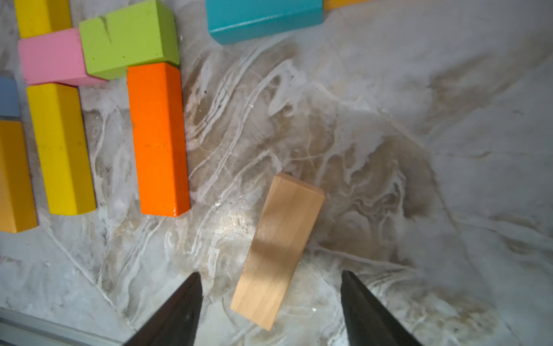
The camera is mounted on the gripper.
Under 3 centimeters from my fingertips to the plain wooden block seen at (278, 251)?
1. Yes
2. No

1

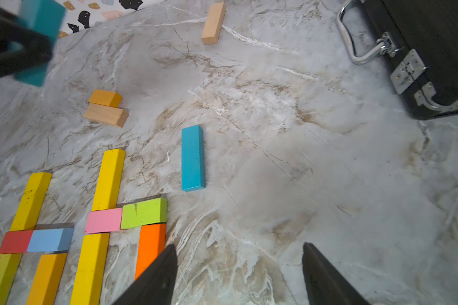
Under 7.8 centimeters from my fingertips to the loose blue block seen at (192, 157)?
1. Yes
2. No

2

